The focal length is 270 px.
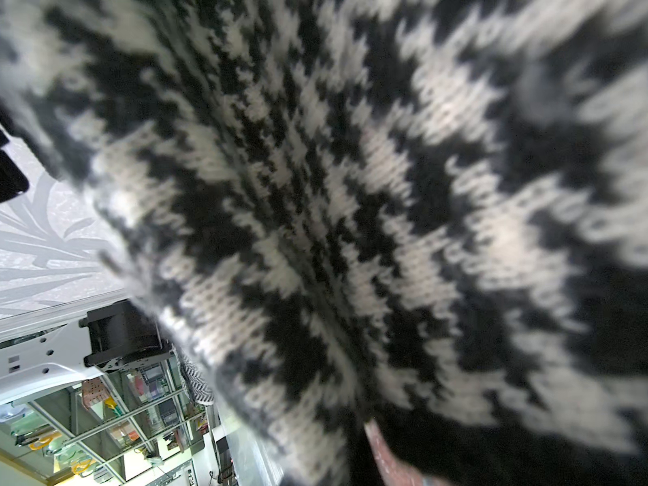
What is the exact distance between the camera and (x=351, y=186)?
0.204 ft

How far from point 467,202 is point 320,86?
0.041m

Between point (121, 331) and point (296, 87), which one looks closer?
point (296, 87)

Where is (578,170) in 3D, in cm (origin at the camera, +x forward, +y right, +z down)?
(3.6, 3.4, -0.9)

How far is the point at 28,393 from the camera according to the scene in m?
0.305

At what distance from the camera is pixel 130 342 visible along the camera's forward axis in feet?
1.166

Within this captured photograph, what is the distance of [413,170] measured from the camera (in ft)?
0.160

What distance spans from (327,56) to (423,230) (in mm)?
41

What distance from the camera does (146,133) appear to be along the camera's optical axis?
0.165 ft

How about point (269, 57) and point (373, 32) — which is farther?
point (269, 57)

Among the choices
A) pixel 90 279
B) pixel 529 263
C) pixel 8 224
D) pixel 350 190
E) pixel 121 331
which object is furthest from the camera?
pixel 90 279

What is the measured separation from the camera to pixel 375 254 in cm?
6.0

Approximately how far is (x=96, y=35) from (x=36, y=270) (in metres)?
0.741

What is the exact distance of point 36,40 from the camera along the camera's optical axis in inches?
1.93

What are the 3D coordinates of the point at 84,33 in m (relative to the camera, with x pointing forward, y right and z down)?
(0.050, -0.043, -0.035)

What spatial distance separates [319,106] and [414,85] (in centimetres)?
2.6

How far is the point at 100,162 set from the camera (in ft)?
0.164

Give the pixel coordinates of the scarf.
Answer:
(369, 211)
